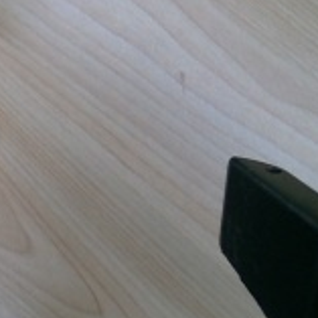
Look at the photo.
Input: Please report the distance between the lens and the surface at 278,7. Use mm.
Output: Approximately 221 millimetres.
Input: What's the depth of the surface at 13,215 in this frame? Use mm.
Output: Approximately 182 millimetres.
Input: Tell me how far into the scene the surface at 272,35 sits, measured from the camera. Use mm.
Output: Approximately 218 millimetres.
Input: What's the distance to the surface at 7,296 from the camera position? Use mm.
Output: Approximately 176 millimetres.
